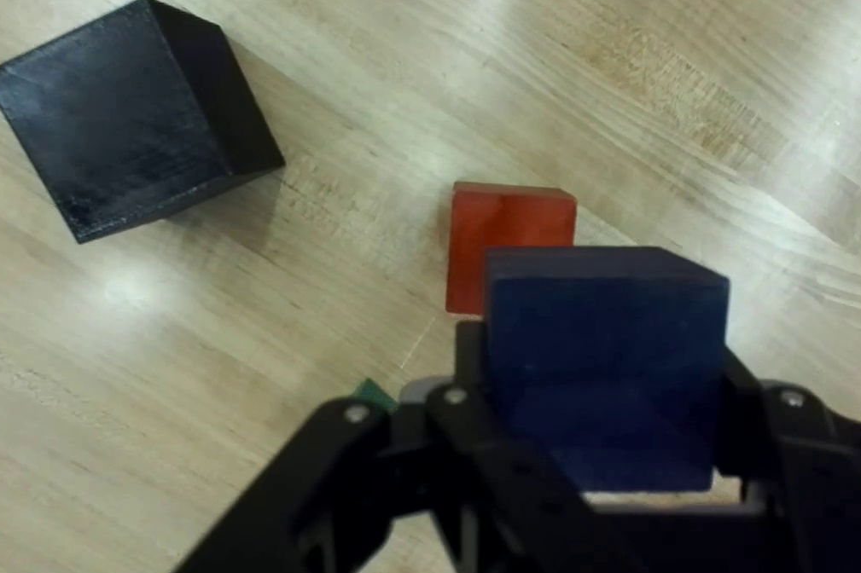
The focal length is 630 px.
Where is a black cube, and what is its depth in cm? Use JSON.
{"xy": [113, 122], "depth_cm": 22.8}
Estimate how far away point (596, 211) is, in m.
0.303
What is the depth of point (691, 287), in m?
0.142
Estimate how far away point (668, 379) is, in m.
0.143
